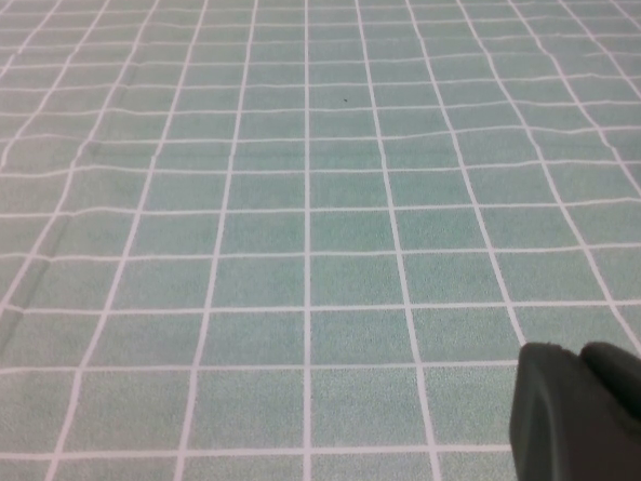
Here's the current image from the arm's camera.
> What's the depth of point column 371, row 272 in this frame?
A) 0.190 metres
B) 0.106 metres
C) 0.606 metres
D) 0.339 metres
D) 0.339 metres
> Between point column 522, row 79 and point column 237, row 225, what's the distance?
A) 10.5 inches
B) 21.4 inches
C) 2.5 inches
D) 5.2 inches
A) 10.5 inches
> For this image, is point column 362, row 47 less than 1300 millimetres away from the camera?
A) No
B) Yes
B) Yes
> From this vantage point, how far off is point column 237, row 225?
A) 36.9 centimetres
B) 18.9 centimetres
A) 36.9 centimetres
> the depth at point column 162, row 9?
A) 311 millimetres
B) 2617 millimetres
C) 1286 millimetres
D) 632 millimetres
D) 632 millimetres
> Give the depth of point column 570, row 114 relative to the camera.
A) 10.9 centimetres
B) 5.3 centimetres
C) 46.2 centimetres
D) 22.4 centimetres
C) 46.2 centimetres
